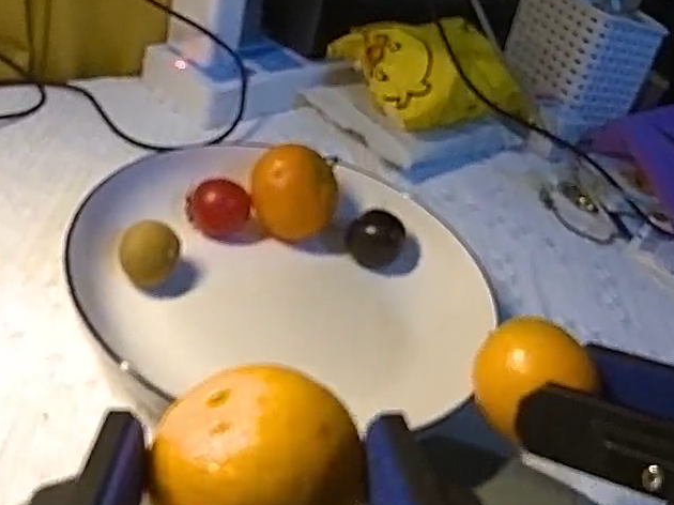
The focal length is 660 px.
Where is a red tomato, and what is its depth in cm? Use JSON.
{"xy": [215, 208], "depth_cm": 28.9}
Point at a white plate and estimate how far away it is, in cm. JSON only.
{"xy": [394, 337], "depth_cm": 27.7}
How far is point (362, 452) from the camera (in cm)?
11.9
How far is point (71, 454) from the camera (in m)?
0.208
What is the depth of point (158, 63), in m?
0.402
